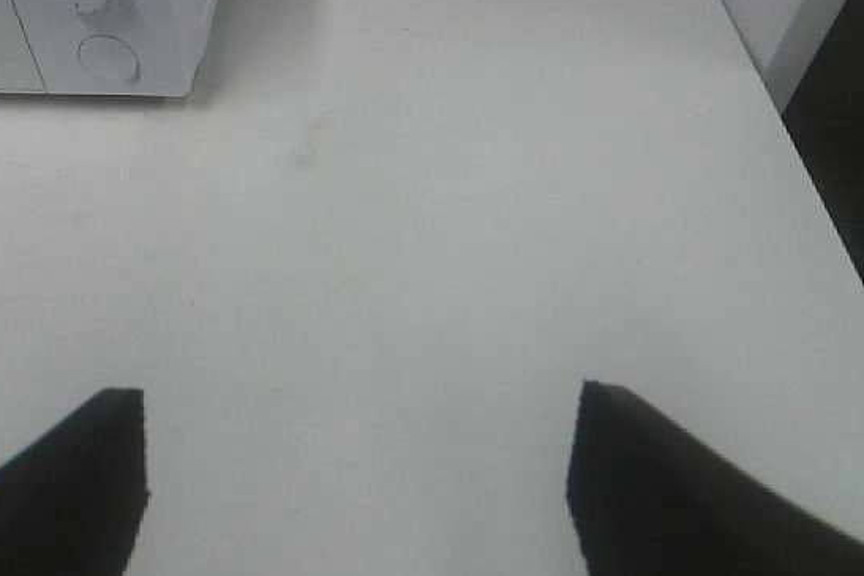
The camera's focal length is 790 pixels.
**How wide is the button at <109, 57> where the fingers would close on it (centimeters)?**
It's about 3.6 cm across.

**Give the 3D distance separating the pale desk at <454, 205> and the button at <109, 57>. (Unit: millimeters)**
I get 232 mm.

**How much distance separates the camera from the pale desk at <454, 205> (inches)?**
That's 18.8 in.

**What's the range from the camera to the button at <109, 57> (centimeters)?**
It's roughly 49.0 cm from the lens.

